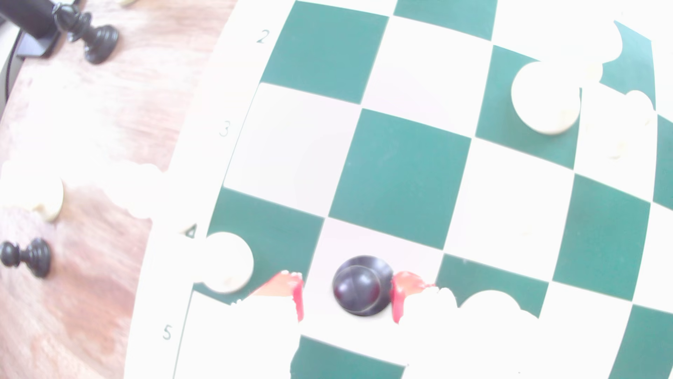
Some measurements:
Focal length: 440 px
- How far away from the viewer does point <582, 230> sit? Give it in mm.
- 123 mm
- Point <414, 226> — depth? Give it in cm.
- 12.9 cm
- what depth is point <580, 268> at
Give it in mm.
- 121 mm
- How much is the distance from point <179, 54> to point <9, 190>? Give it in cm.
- 9.3 cm
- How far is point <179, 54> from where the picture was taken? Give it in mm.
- 148 mm
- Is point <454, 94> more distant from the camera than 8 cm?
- yes
